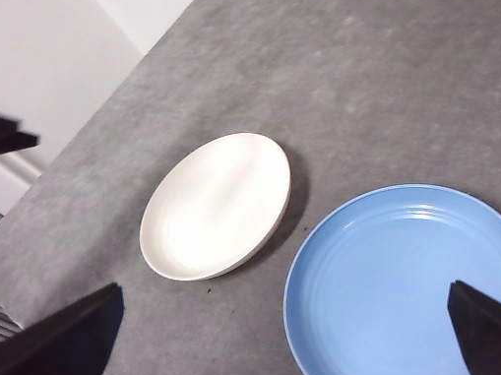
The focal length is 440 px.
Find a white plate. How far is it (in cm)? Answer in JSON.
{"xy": [217, 206], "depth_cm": 53.1}
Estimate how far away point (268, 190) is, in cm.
49.9
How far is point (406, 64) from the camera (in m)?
0.533
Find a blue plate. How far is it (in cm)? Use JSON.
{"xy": [372, 341], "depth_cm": 35.9}
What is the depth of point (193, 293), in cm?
47.6
